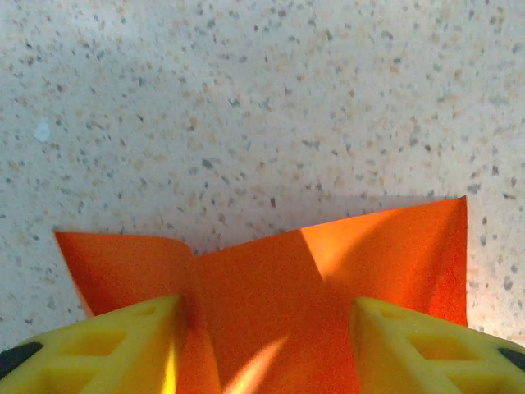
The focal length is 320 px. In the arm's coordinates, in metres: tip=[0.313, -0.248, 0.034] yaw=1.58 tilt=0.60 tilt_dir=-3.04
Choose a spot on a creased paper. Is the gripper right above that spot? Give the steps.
Creased paper: at (271, 271)
Going straight down, the gripper lands at: (269, 306)
Offset right in the image ≈ 0.000 m
Offset up in the image ≈ 0.011 m
Image right, in the arm's axes = (cos(yaw), sin(yaw)) = (cos(1.58), sin(1.58)) = (-0.009, 1.000)
Image up, in the arm's axes = (-sin(yaw), cos(yaw)) = (-1.000, -0.009)
Move = offset right × image right + offset up × image up = 0.000 × (-0.009, 1.000) + 0.011 × (-1.000, -0.009) = (-0.011, 0.000) m
New position = tip + move = (0.313, -0.248) + (-0.011, 0.000) = (0.302, -0.248) m
Length of the move = √((-0.011)² + 0.000²) = 0.011 m
Lined up (within 0.02 m)? 0.011 < 0.02, so yes
